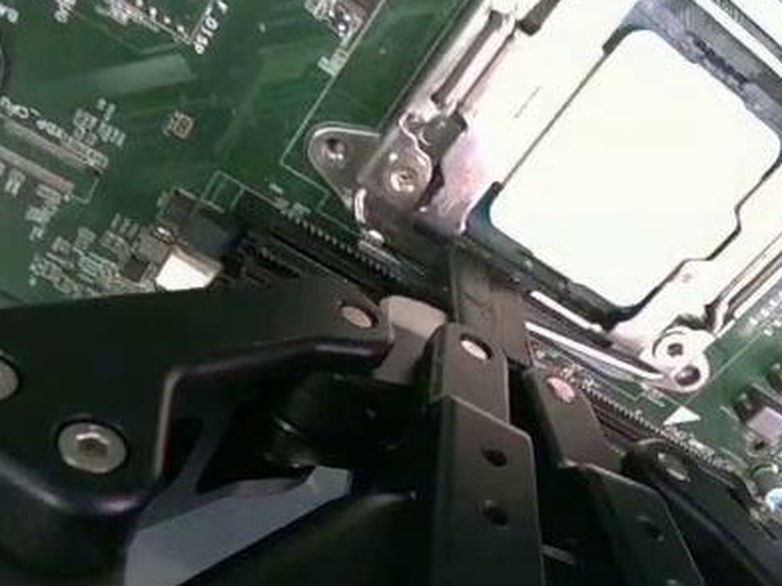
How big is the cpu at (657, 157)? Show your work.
Real size ≈ 4.4 cm
Edges: (564, 274), (719, 81)
Size in the image = √((719 - 564)² + (274 - 81)²) = 248 px
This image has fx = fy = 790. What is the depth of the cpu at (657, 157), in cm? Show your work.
Depth = focal length × real size / size in the image = 790 × 4.4 / 248 = 14.0 cm
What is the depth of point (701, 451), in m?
0.195
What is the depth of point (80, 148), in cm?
14.6
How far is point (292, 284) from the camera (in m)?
0.111
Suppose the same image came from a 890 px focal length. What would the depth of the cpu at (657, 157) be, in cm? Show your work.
Depth = focal length × real size / size in the image = 890 × 4.4 / 248 = 15.8 cm
